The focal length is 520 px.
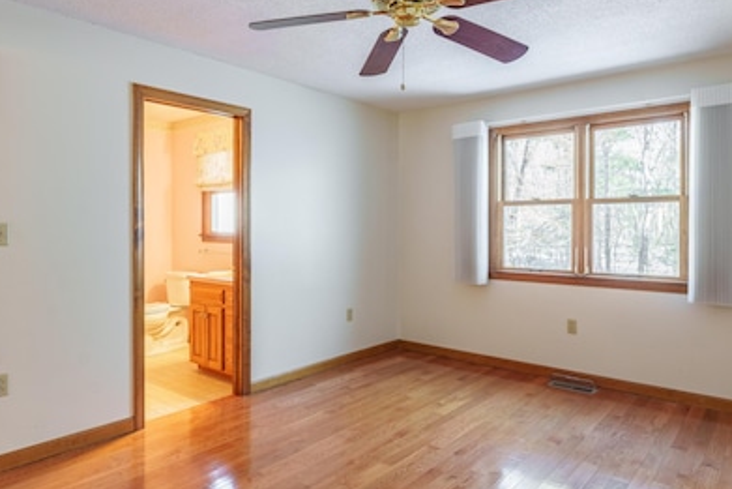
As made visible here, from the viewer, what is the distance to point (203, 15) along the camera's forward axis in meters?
2.85

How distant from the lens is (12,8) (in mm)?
2709

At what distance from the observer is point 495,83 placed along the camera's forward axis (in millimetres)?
4136

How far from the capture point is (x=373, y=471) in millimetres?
2667

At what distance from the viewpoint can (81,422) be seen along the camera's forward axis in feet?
9.89

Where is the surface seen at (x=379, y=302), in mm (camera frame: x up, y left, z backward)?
(-568, -135, -5122)

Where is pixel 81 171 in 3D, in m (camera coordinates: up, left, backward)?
(0.42, 1.62, -3.01)

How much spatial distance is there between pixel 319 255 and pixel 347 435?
1.75 m

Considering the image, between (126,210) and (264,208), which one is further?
(264,208)

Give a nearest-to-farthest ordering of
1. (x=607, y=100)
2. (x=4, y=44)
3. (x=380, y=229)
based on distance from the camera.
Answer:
(x=4, y=44)
(x=607, y=100)
(x=380, y=229)

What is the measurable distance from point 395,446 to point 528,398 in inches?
51.7

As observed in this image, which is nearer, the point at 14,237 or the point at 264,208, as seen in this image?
the point at 14,237

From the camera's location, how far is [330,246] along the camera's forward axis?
460 centimetres

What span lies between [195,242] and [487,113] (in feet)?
11.2

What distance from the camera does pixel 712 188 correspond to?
3413mm

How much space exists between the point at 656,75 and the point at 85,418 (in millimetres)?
4370

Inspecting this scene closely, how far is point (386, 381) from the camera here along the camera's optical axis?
422 centimetres

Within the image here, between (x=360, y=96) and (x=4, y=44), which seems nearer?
(x=4, y=44)

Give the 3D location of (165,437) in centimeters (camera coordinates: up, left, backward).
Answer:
(-115, 119, -315)

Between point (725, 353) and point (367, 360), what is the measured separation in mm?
2811

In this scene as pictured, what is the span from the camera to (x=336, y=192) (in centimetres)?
464

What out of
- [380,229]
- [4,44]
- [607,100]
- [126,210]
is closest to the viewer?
[4,44]

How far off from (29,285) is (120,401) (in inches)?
34.8
